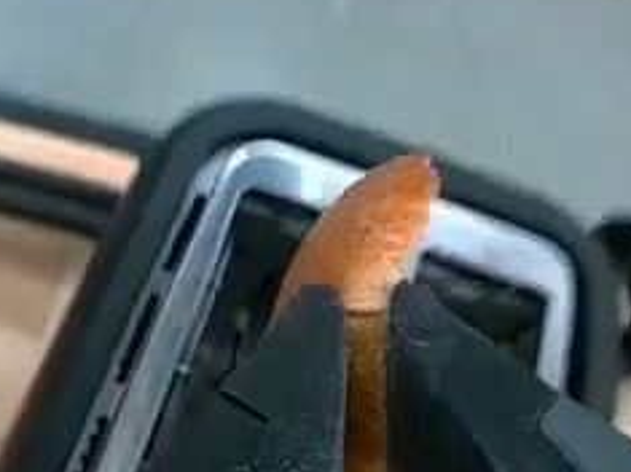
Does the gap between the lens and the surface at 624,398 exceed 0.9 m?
No
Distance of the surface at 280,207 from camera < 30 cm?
Yes
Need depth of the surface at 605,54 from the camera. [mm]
The distance from the camera to the surface at 605,54 is 1556 mm.
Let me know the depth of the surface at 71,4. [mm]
The camera is separated from the surface at 71,4 by 1368 mm.
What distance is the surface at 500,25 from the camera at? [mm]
The camera is separated from the surface at 500,25 by 1533 mm.
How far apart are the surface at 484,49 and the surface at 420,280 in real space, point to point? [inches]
Between the surface at 484,49 and the surface at 420,280, the distance is 53.2 in.
